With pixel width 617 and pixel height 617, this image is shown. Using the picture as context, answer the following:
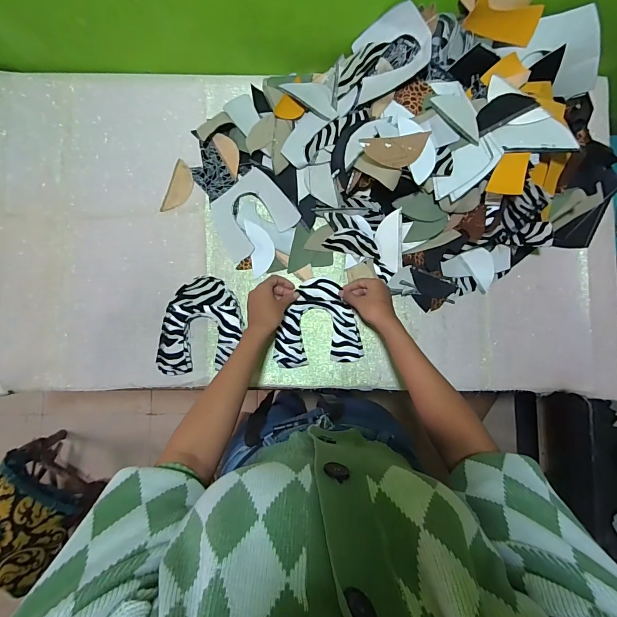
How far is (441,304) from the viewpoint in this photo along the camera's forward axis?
0.668 meters

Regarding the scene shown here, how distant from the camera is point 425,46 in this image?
549 millimetres

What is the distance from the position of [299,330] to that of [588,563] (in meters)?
0.493

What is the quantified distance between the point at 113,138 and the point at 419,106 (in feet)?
1.875

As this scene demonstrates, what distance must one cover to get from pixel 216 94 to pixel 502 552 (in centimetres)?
80.6

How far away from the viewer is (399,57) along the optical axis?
57.9 cm

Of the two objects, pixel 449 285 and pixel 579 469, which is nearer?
pixel 449 285

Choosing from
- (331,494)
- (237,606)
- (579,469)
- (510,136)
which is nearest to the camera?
(237,606)

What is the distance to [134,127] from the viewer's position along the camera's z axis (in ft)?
2.324

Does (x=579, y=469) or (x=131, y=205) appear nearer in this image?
(x=131, y=205)

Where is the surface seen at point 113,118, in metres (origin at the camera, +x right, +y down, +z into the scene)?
(-0.376, -0.367, 0.711)

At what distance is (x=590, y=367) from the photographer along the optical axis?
650 mm

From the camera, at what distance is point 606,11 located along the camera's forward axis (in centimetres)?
54.3

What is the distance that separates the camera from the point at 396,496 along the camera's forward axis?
0.908 ft

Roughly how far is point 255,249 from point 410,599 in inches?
22.29

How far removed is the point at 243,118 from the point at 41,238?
0.438m

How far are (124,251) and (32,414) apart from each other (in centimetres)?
101.3

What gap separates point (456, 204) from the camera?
23.46 inches

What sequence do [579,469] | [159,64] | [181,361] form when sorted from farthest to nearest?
[579,469], [159,64], [181,361]

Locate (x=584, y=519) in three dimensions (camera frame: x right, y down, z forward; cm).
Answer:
(60.7, 46.4, 77.5)

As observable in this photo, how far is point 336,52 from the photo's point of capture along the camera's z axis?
65.1cm

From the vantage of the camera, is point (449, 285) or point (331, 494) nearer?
point (331, 494)

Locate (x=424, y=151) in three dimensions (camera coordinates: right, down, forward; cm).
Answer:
(18.2, -24.5, 56.1)
